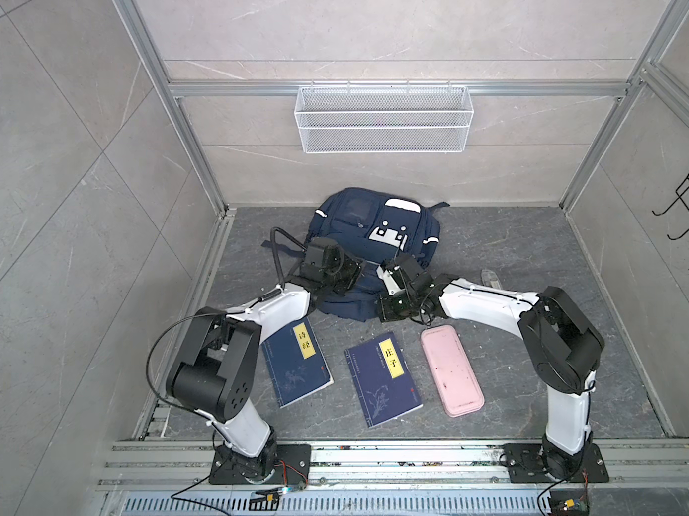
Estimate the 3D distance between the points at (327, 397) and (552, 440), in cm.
46.7
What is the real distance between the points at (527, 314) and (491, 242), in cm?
64.0
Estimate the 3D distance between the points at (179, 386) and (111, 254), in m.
0.451
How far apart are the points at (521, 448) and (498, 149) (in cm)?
79.0
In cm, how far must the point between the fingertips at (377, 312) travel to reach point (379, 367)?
13.2
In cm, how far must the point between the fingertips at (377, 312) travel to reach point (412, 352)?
13.2
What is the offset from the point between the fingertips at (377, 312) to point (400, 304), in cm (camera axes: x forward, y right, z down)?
-12.4, 5.3, -4.4
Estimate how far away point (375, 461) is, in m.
0.764
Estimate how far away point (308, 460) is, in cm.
75.8
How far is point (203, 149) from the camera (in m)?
1.098
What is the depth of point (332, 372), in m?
0.872
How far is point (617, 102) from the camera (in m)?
0.974
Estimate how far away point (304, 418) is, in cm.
81.3
